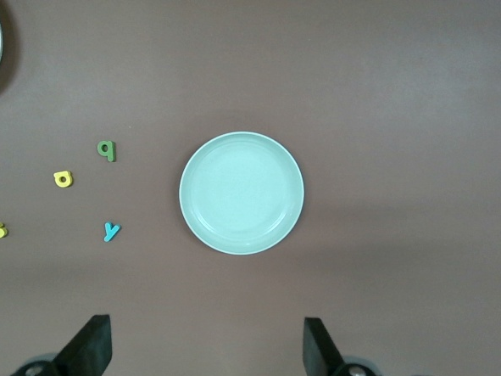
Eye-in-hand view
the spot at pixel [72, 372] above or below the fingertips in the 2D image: below
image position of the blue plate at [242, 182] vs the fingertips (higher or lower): higher
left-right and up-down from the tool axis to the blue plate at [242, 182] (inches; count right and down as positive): (1.2, -2.1)
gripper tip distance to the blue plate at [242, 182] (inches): 15.4
